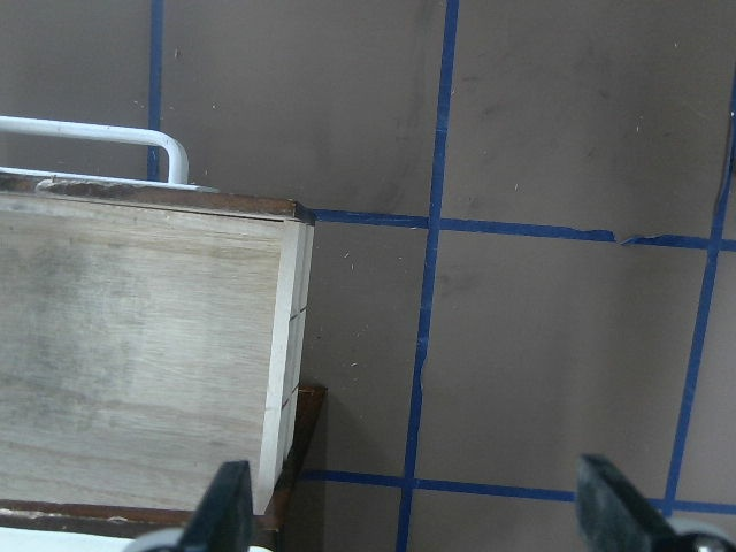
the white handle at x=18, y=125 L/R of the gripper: left
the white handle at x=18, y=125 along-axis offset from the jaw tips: 7.0 inches
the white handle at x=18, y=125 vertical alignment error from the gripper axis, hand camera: up: 5.2 inches
